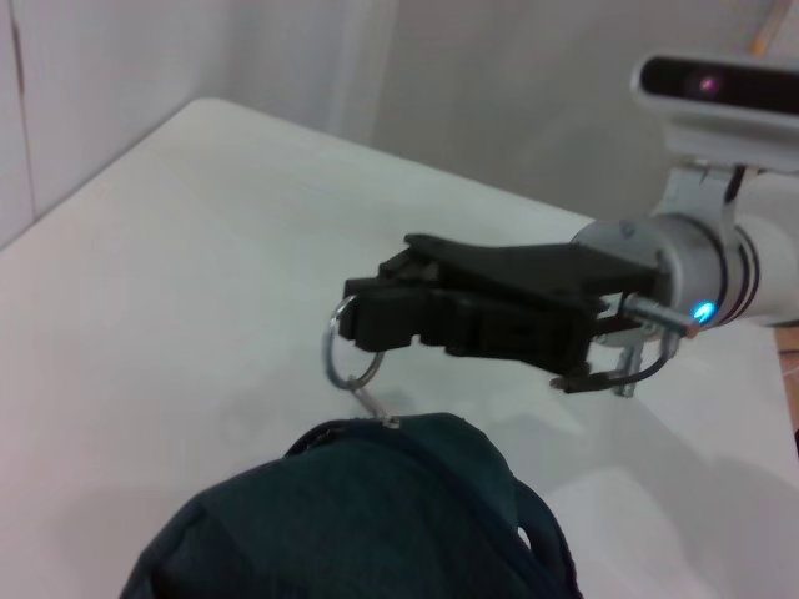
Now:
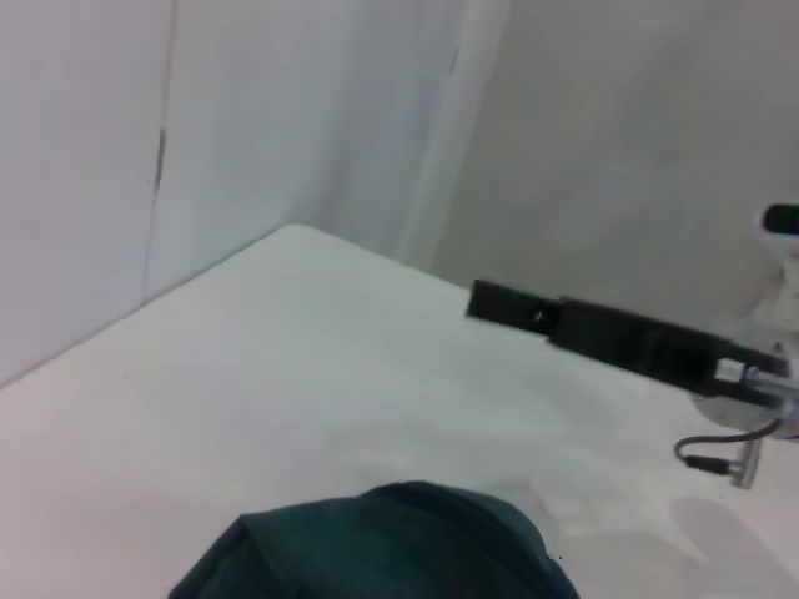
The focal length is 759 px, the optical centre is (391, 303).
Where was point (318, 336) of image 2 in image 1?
[233, 230]
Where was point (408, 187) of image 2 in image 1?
[335, 33]
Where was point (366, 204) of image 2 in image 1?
[287, 60]
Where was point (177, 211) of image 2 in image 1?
[54, 111]
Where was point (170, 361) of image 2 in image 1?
[71, 279]
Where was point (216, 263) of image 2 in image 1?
[116, 158]
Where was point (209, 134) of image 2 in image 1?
[74, 19]
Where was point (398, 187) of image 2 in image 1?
[323, 35]
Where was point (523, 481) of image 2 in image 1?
[449, 365]
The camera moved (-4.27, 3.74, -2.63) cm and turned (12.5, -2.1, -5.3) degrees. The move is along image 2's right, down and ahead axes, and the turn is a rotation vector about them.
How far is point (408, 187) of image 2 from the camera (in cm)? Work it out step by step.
Match in image 1: (335, 33)
Lens distortion: small
Without the rotation = (335, 33) rotated by (-12.5, 2.1, 5.3) degrees = (382, 206)
Parallax in x = 382 - 408 = -26 px
Pixels from centre = 382 - 391 = -9 px
Depth = (focal length · move right - pixels from centre · move ahead) / parallax = (759 · (-4.27) - (-9) · (-2.63)) / (-26) = (-3240.93 - 23.67) / (-26) = -3264.6 / (-26) = 125.6 cm
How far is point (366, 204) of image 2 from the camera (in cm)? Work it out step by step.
Match in image 1: (287, 60)
Lens distortion: small
Without the rotation = (287, 60) rotated by (-12.5, 2.1, 5.3) degrees = (334, 227)
Parallax in x = 334 - 366 = -32 px
Pixels from centre = 334 - 391 = -57 px
Depth = (focal length · move right - pixels from centre · move ahead) / parallax = (759 · (-4.27) - (-57) · (-2.63)) / (-32) = (-3240.93 - 149.91) / (-32) = -3390.84 / (-32) = 106.0 cm
